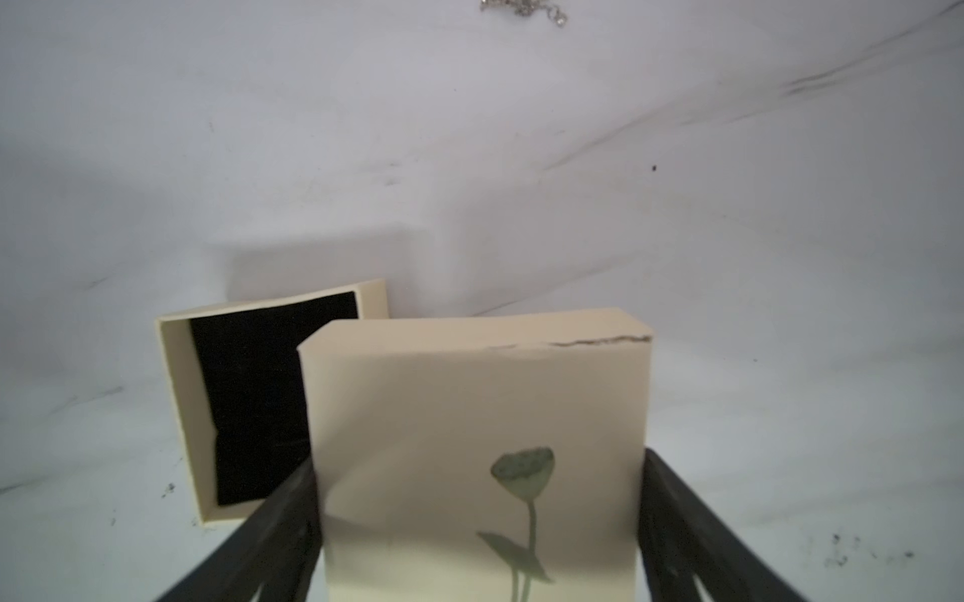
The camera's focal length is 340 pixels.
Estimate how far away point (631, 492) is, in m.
0.081
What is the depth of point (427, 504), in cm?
8.1
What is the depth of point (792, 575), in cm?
15.7
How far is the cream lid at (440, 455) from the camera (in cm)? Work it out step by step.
Actual size ≈ 8.0 cm
Edge pixels: (312, 455), (644, 455)
Size in the image = 644 - 312 = 332 px
Depth = focal length · actual size / size in the image = 340 · 8.0 / 332 = 8.2 cm
